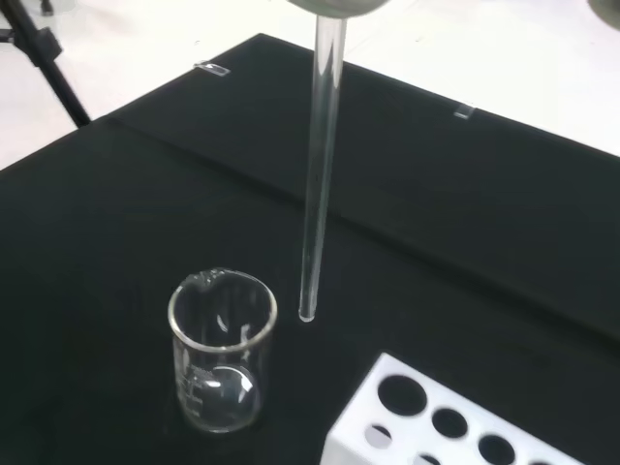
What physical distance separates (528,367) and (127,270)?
0.352m

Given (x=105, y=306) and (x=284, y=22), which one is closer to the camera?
(x=105, y=306)

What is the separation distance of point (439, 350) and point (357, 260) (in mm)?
120

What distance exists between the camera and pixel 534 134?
0.803 meters

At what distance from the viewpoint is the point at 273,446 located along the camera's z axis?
414mm

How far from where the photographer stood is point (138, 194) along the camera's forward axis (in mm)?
606

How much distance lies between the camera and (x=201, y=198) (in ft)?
2.010

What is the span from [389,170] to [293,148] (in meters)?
0.118

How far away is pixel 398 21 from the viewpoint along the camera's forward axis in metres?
2.654

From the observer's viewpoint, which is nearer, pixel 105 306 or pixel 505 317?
pixel 105 306

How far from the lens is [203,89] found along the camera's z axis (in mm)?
790

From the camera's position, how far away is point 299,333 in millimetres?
492

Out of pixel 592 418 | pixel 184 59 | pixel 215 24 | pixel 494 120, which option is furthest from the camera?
pixel 215 24

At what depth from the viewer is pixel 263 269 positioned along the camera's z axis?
21.40 inches

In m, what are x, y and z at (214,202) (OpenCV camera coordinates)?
(-0.101, -0.031, 0.610)

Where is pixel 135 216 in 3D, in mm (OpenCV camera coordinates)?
(-173, -16, 580)

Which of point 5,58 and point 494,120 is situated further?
point 5,58

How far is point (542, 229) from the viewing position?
2.108ft

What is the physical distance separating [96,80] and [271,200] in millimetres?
1823

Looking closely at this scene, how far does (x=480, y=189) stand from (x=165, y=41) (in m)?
2.152

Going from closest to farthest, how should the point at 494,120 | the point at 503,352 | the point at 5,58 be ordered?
1. the point at 503,352
2. the point at 494,120
3. the point at 5,58

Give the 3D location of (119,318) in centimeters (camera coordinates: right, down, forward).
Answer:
(-15.7, 6.9, 48.3)

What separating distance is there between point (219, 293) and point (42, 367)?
152 mm
